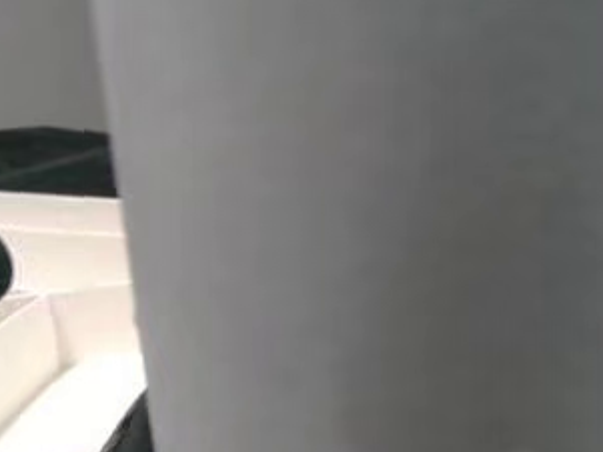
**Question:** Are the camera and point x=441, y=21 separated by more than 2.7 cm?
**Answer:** yes

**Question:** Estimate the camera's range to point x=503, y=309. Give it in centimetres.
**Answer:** Roughly 5 cm.

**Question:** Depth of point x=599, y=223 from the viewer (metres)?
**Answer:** 0.04 m from the camera.

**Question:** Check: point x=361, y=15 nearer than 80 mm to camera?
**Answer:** yes

